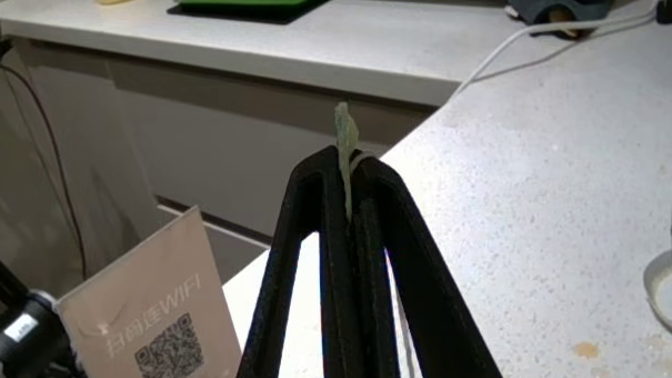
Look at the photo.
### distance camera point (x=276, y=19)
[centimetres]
It's roughly 118.2 cm from the lens.

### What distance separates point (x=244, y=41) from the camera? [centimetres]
113.6 cm or so.

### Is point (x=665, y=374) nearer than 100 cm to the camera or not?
yes

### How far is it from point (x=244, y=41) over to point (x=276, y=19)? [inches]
Just about 3.1 in.

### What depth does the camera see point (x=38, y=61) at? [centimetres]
Somewhere near 157.9 cm.

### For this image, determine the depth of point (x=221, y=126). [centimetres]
Point (x=221, y=126) sits about 127.1 cm away.

